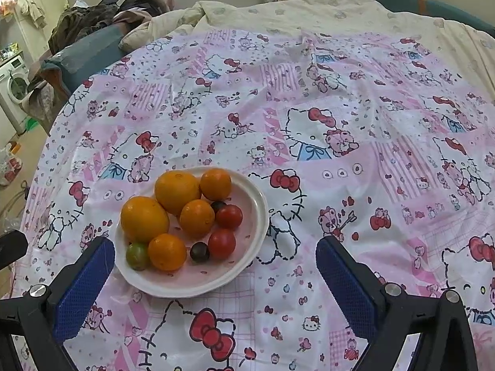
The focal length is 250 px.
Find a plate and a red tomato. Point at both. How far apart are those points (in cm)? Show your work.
Plate: pixel (192, 280), depth ≈ 24.9 cm
Red tomato: pixel (221, 244), depth ≈ 25.6 cm
Gap in the image plane ≈ 5.1 cm
Depth gap = 25.6 - 24.9 = 0.7 cm
Distance = √(gap in the image plane² + depth gap²) = √(5.1² + 0.7²) = 5.1 cm
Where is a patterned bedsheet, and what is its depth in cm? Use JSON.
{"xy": [365, 142], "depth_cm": 31.2}
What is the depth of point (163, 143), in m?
0.419
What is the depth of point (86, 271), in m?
0.084
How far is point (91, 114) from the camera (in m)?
0.528
